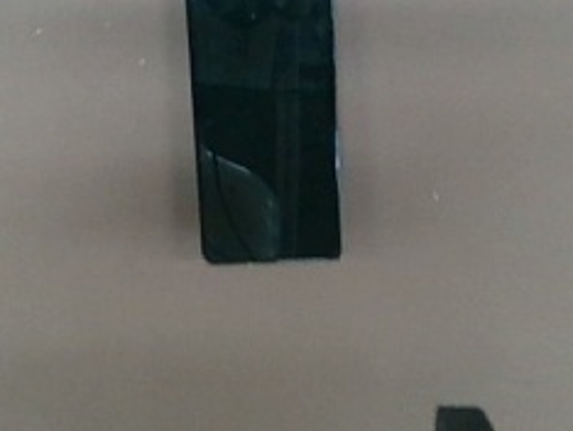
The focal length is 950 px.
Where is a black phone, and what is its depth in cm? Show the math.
Pixel: (260, 11)
Opposite edges: (195, 111), (335, 104)
Size in the image = sqrt((335 - 195)^2 + (111 - 104)^2) = 140 px
Physical size ≈ 6.8 cm
Depth = focal length * physical size / size in the image = 950 * 6.8 / 140 = 46.1 cm
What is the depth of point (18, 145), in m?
0.482
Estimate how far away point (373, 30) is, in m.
0.467
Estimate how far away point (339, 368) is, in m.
0.507
